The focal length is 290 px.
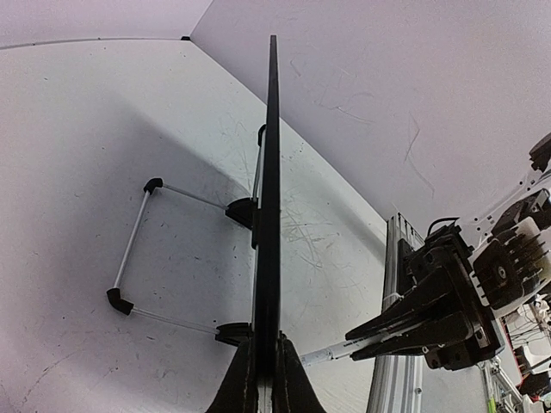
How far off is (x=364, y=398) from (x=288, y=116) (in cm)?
63.0

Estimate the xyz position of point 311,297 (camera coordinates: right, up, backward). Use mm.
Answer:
(56, -125, -363)

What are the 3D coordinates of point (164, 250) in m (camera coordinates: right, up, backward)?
(-0.102, -0.049, -0.276)

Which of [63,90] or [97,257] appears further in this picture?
[63,90]

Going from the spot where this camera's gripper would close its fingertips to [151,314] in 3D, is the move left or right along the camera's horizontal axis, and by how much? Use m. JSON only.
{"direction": "left", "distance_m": 0.101}

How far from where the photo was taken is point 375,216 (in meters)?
0.676

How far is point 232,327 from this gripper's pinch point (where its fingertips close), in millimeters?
186

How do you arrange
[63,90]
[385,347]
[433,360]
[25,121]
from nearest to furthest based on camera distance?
[385,347]
[433,360]
[25,121]
[63,90]

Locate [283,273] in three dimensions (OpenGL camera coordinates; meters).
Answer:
(0.019, -0.090, -0.360)

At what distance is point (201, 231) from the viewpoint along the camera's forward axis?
0.323 m

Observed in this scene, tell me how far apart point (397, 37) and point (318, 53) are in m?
0.192

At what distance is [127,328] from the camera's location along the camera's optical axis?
0.672 ft

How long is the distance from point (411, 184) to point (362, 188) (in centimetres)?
12.7

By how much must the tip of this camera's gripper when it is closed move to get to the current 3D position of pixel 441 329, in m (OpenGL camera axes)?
(0.115, -0.034, -0.065)

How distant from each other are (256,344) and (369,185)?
0.685m

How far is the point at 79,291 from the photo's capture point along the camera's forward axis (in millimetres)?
197

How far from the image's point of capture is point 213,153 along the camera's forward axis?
0.431 meters

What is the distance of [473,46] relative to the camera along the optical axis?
48.5 cm

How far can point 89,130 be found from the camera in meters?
0.305

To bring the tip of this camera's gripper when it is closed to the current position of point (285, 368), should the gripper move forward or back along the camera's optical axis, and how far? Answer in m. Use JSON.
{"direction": "back", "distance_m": 0.022}

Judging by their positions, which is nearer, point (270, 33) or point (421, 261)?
point (421, 261)

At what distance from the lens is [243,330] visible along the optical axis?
0.860 ft

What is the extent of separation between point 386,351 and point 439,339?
37 millimetres

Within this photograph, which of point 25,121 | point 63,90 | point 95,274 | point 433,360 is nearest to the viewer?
point 433,360

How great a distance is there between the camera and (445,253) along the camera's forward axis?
18.7 centimetres

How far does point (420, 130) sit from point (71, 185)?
0.680m

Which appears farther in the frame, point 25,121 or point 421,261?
point 25,121
